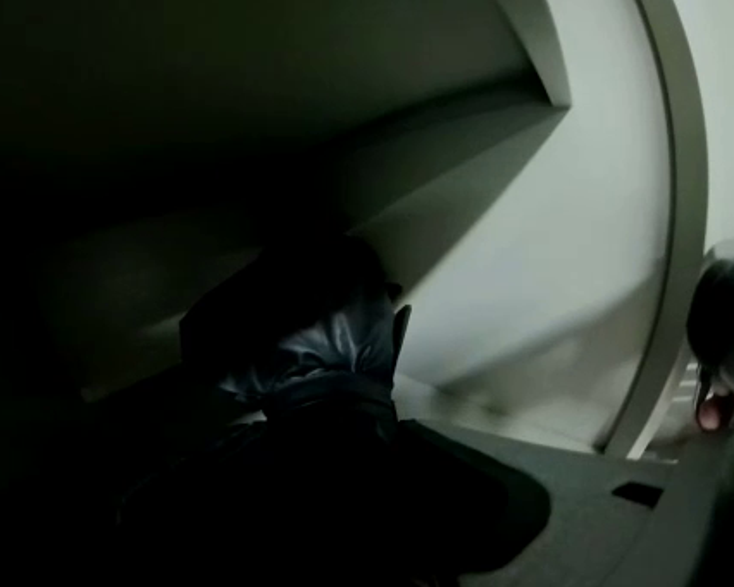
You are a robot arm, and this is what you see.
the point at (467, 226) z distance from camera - 15.3 cm
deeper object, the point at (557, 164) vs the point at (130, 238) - the point at (130, 238)
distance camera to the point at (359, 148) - 18.6 cm
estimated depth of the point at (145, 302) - 24.4 cm
